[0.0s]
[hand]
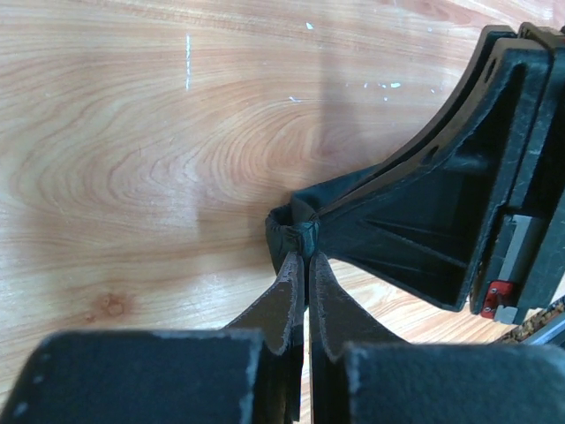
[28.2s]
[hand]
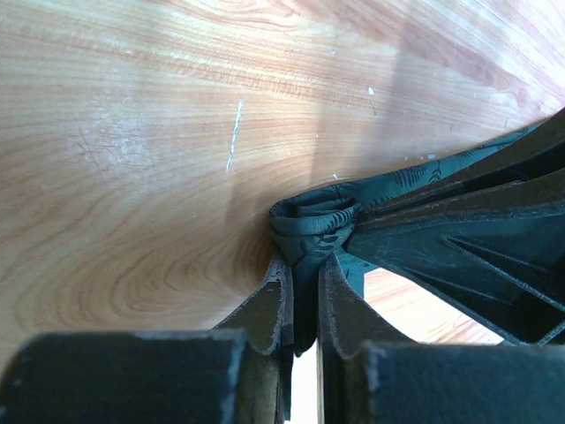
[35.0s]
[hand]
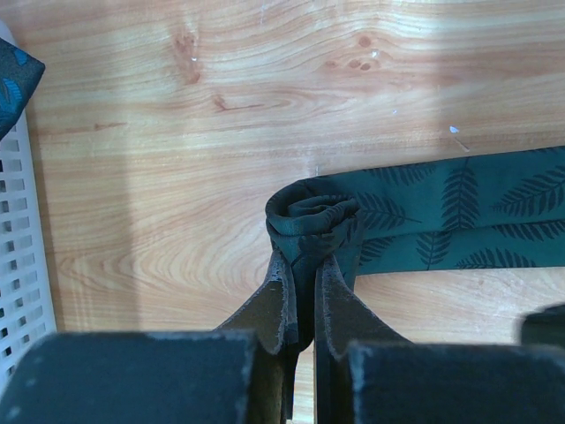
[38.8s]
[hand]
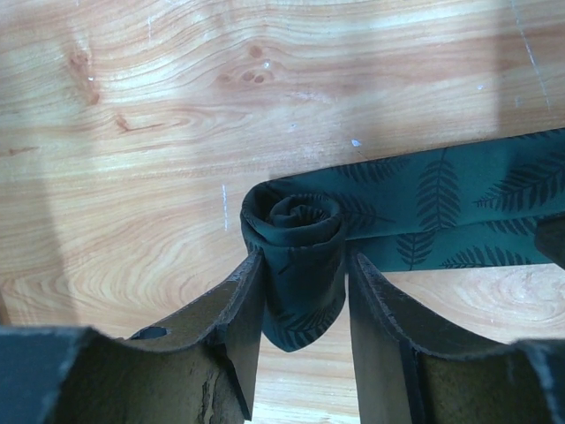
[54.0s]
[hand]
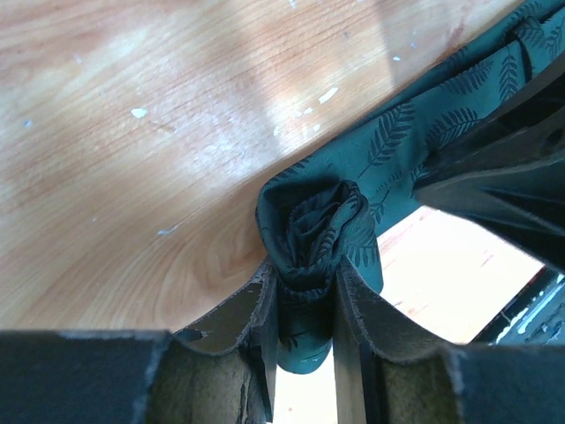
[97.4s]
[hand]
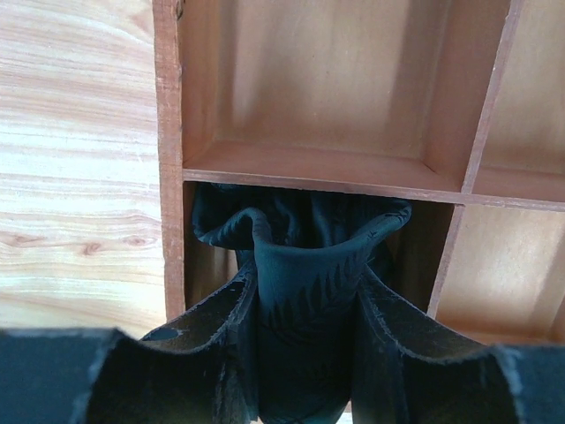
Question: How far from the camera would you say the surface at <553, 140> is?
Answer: 14.4 centimetres.

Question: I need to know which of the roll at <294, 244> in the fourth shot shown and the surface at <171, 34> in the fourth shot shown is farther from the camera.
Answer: The surface at <171, 34> in the fourth shot shown.

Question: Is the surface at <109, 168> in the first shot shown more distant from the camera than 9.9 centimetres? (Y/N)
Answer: Y.

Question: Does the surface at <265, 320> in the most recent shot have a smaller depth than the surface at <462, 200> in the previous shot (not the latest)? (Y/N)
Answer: Y.

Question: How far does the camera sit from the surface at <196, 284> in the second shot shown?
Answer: 13.1 centimetres.

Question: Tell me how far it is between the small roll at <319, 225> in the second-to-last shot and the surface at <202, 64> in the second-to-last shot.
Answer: 6.8 centimetres.

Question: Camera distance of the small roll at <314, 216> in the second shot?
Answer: 13.0 centimetres.

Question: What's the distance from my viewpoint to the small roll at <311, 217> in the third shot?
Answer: 12.3 centimetres.

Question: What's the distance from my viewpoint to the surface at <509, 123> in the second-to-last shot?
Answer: 13.6 centimetres.

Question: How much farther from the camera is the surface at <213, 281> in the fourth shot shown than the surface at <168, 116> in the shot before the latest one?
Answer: 8.0 centimetres.

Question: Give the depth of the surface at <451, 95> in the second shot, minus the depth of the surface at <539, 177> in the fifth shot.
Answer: 8.8 centimetres.

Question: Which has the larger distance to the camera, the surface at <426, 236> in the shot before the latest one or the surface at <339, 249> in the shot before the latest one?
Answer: The surface at <426, 236> in the shot before the latest one.

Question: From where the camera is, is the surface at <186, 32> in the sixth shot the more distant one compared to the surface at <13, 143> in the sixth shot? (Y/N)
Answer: N.

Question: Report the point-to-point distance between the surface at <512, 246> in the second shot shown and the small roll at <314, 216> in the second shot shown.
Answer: 7.1 centimetres.

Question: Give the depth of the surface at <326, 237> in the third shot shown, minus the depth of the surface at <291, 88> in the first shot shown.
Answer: -6.9 centimetres.

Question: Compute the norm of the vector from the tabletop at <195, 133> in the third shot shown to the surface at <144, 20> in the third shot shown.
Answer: 6.4 centimetres.

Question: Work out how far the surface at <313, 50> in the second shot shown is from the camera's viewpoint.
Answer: 13.7 centimetres.

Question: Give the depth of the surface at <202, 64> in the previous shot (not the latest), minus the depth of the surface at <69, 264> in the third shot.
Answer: -12.0 centimetres.

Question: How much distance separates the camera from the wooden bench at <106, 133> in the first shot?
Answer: 15.0 centimetres.

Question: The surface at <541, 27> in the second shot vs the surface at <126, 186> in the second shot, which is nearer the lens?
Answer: The surface at <126, 186> in the second shot.

